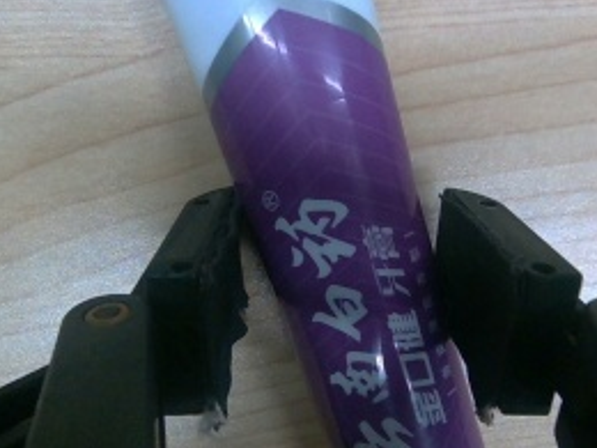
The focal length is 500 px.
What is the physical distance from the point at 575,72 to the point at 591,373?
7.2 centimetres

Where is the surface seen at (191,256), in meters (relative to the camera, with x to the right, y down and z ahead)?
(-0.015, 0.005, 0.071)

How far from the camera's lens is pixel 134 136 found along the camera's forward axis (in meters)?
0.103

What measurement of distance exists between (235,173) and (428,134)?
0.048 meters

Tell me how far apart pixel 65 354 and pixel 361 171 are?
51 millimetres

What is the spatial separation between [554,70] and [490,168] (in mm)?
25

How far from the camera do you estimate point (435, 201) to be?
0.110 metres

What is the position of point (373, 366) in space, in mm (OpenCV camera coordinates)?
(13, 24, 85)

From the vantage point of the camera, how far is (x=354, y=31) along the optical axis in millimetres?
82

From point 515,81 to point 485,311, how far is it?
57mm

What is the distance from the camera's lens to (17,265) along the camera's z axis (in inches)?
4.16

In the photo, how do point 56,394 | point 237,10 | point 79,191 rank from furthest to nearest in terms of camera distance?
point 79,191, point 237,10, point 56,394

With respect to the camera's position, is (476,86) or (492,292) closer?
(492,292)

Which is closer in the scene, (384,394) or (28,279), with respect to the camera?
(384,394)

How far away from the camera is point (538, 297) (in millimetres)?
66

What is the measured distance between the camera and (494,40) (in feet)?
0.344

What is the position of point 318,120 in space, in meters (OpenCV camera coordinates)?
(0.003, -0.017, 0.081)

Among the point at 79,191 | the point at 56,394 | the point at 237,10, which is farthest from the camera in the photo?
the point at 79,191

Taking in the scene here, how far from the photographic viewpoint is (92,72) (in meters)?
0.100

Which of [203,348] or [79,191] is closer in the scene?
[203,348]

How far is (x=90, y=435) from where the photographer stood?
5.0cm

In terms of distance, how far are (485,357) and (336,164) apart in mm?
37

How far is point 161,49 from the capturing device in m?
0.100
